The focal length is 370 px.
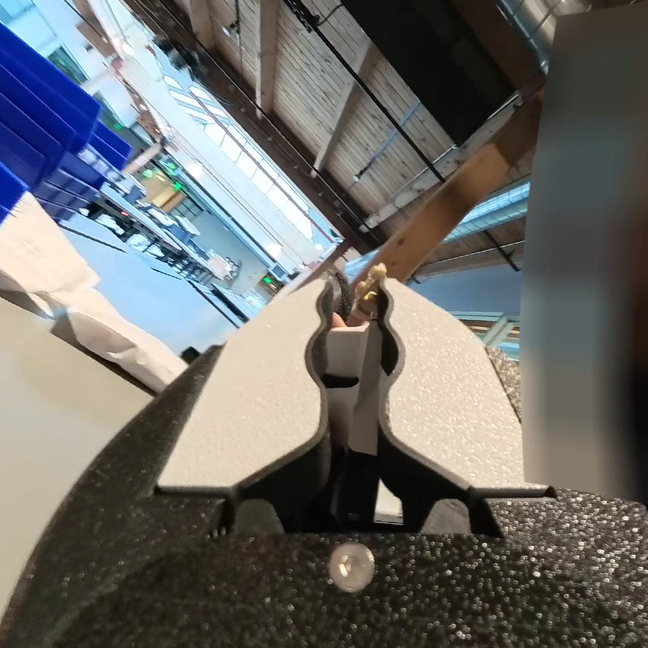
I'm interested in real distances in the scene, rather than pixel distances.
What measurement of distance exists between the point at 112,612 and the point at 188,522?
0.045 ft

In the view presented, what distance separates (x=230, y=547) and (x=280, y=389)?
1.35 inches

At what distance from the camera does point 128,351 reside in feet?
1.466

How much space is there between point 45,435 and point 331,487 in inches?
8.81

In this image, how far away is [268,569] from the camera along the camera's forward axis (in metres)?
0.050

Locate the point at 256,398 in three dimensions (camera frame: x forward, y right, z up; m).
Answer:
(0.081, -0.014, -0.016)

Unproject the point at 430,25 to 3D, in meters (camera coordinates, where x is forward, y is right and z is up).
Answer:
(1.914, 0.588, 1.618)

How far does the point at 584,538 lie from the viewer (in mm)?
53

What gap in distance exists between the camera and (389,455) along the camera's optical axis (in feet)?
0.232

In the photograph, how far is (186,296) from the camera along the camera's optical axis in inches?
74.74

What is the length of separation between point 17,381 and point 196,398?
0.999 ft

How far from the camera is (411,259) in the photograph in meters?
1.732

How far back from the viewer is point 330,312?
12.3cm

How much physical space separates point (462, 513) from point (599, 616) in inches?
0.76

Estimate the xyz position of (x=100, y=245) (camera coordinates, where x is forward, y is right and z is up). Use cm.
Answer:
(117.5, -65.8, 23.8)

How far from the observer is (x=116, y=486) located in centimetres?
6.7

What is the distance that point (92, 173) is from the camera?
2.068ft
